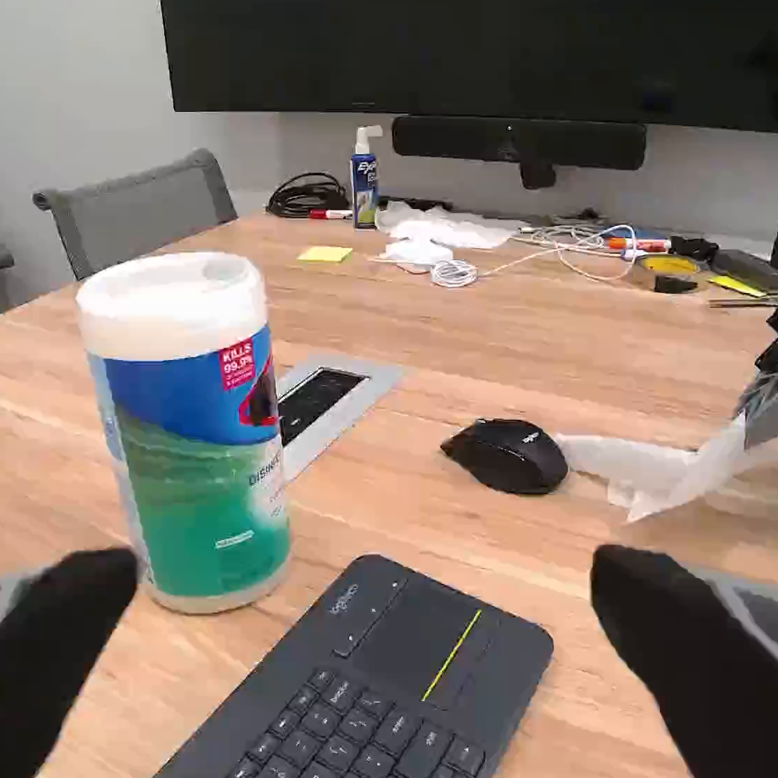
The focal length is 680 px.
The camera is 331 mm above the table.
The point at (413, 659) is 17 mm above the table.
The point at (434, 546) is 0 mm above the table.
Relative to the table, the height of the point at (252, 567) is 32 mm.
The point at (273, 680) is 21 mm above the table.
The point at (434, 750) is 16 mm above the table.
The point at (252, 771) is 21 mm above the table.
